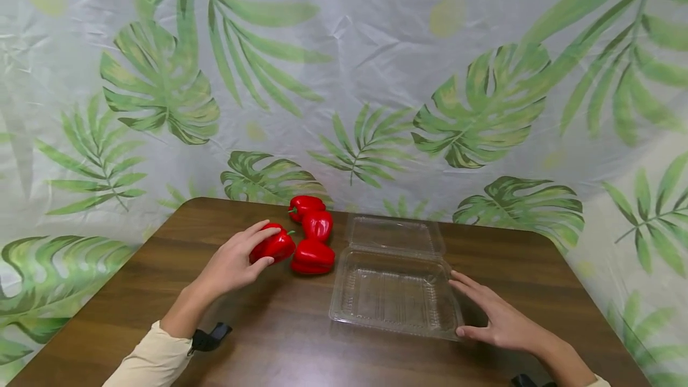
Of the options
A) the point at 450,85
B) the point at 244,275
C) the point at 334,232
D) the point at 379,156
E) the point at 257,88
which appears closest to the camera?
the point at 244,275

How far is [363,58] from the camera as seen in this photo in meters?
0.44

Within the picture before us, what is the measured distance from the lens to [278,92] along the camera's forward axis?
496 mm

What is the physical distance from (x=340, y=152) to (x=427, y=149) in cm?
18.6

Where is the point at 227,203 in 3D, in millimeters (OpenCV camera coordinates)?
(-320, 26, 745)

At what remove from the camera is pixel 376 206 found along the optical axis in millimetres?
714

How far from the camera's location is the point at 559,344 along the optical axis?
0.35 meters

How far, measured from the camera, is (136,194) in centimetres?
56.6

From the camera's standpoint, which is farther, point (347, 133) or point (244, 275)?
point (347, 133)

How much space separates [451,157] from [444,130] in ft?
0.27

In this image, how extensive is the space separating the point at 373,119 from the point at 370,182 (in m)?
0.18

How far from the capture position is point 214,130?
1.927 feet

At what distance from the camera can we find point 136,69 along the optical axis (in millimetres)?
497

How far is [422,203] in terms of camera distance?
0.67 meters

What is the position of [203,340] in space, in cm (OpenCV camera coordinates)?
(-19.0, 22.6, 36.4)

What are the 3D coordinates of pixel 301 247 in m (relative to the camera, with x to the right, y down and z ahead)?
(-0.076, 0.120, 0.535)

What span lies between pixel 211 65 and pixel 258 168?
0.26m

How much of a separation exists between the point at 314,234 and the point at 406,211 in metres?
0.28

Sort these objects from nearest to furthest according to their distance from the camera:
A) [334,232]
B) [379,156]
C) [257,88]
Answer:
[257,88] < [379,156] < [334,232]

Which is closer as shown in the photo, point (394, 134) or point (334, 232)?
point (394, 134)

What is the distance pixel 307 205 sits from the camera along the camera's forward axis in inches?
25.94

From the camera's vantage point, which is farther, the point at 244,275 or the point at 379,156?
the point at 379,156

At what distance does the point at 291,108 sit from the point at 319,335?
1.557 feet
